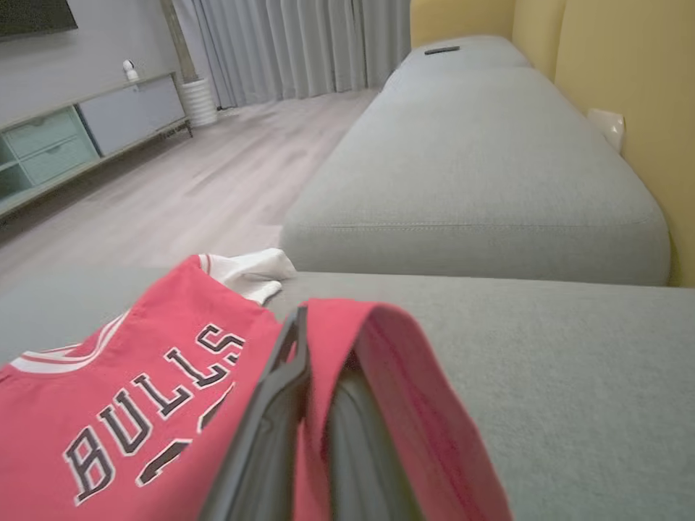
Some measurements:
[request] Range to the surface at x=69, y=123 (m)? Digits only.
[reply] 1.90
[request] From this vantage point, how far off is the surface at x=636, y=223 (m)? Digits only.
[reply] 0.48
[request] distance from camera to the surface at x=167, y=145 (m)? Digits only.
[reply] 2.82
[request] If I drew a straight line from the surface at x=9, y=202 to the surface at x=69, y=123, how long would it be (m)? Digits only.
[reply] 0.57
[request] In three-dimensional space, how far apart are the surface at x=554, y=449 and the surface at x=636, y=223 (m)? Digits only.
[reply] 0.41
